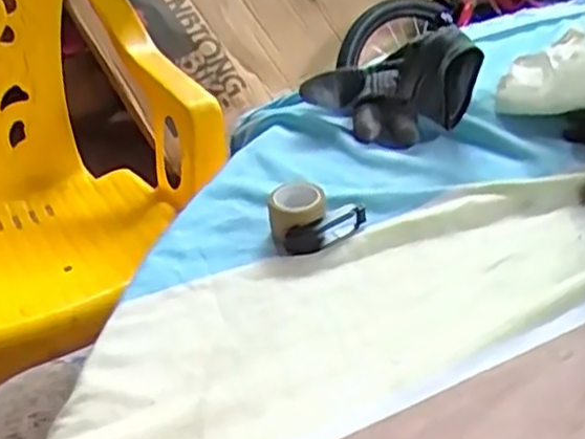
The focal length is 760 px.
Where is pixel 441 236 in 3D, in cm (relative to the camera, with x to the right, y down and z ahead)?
(9.2, 1.0, 46.9)

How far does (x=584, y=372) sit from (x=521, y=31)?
1.433 feet

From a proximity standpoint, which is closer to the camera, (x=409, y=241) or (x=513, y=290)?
(x=513, y=290)

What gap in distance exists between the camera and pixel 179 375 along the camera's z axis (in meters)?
0.389

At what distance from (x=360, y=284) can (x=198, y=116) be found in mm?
761

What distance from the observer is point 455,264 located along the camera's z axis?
444 mm

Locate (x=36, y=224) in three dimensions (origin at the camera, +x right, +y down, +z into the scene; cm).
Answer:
(-44.7, 0.9, 132.9)

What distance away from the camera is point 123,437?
14.07 inches

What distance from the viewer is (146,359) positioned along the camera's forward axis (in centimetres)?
40.3

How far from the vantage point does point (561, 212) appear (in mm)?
482

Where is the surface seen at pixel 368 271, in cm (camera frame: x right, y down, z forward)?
(4.4, 3.0, 44.2)

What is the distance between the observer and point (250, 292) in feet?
1.438

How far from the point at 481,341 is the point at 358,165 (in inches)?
7.65

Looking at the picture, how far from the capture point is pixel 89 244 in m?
1.298

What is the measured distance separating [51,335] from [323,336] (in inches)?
28.46

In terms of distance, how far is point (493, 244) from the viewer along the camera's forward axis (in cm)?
45.9

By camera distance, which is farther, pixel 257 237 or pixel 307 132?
pixel 307 132

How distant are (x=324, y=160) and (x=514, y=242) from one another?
0.157m

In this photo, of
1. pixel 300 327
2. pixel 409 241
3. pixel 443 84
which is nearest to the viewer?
pixel 300 327

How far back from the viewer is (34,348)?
1044 mm

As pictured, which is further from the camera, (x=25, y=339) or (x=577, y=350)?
(x=25, y=339)

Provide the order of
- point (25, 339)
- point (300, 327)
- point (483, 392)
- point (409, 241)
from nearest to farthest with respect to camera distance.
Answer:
point (483, 392)
point (300, 327)
point (409, 241)
point (25, 339)

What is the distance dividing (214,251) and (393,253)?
109 mm
